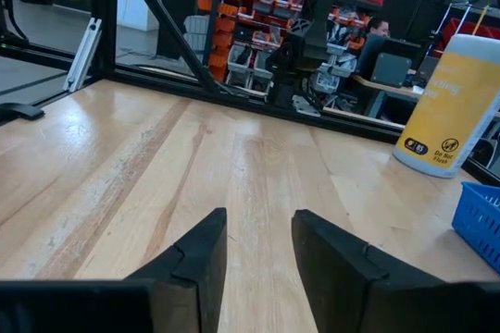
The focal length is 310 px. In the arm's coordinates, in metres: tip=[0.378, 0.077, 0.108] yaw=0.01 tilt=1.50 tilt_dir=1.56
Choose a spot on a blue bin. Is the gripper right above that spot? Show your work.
Blue bin: at (488, 228)
Going straight down, the gripper lands: below the picture
Offset right in the picture: about 0.277 m
Offset up in the picture: about 0.167 m
Picture right, in the arm's axes = (cos(yaw), sin(yaw)) = (cos(0.01), sin(0.01)) = (1.000, 0.010)
Picture up, in the arm's axes = (-sin(yaw), cos(yaw)) = (-0.010, 1.000)
Move = offset right * picture right + offset up * picture up = 0.277 * (1.000, 0.010) + 0.167 * (-0.010, 1.000) = (0.275, 0.170) m
New position = tip + move = (0.378, 0.077) + (0.275, 0.170) = (0.653, 0.247) m
Distance to move = sqrt(0.275^2 + 0.170^2) = 0.323 m
Lined up (within 0.02 m)? 0.323 >= 0.02, so no
